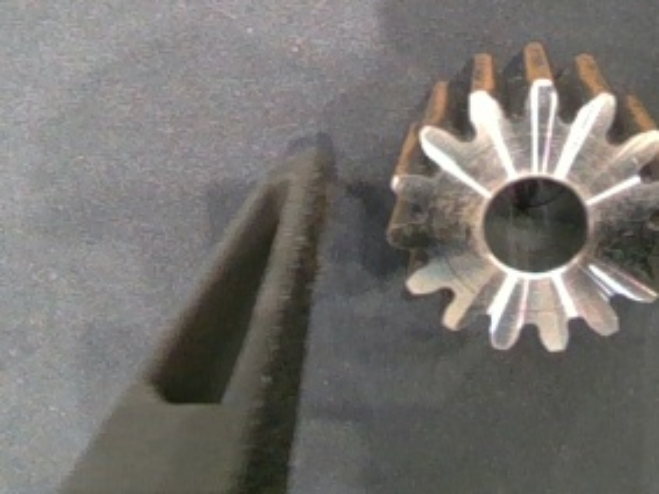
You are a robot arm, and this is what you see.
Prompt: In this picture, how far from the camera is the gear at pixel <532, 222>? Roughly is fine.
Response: 0.11 m

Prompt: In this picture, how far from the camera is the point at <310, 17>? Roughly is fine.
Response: 0.12 m

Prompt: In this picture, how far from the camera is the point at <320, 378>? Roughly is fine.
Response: 0.15 m

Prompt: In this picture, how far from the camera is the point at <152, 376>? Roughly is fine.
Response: 0.08 m

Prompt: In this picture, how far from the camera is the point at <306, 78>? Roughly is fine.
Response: 0.13 m

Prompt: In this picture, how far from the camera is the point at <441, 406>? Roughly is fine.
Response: 0.15 m

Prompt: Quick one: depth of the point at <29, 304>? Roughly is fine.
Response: 0.16 m

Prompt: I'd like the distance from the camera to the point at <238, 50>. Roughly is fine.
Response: 0.13 m

